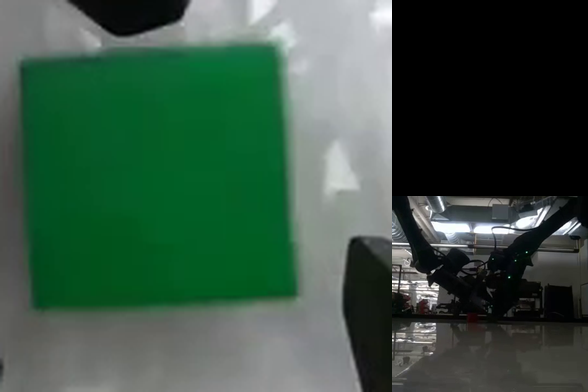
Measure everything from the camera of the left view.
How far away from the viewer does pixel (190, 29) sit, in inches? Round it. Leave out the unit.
5
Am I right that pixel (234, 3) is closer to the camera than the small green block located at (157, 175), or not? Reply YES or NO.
NO
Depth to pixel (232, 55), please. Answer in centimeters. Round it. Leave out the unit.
11
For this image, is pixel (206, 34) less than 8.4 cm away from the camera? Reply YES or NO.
NO
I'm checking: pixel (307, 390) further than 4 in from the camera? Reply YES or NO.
YES
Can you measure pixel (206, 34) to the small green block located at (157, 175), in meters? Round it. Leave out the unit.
0.03
